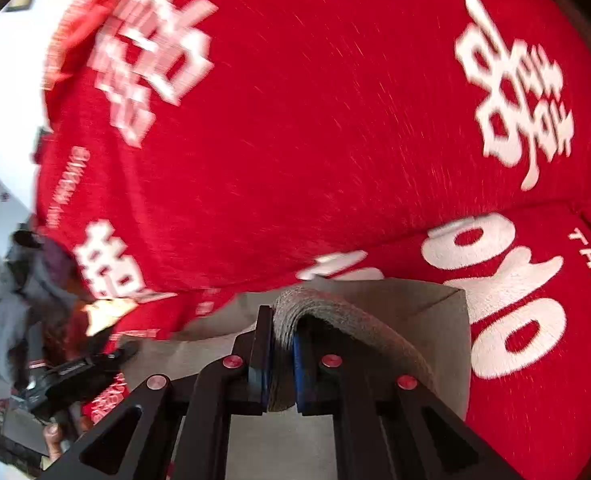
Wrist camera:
(1) For this image, determine the depth of the point at (169, 104). Report lengths in m. Format: JSON
Solution: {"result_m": 0.250}
(2) How much distance separates the camera from the point at (179, 202)? Report lengths in m. Format: JSON
Solution: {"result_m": 0.337}
(3) How far off is the point at (440, 205) from whoever took this picture? Report lengths in m. Format: JSON
Solution: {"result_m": 0.249}
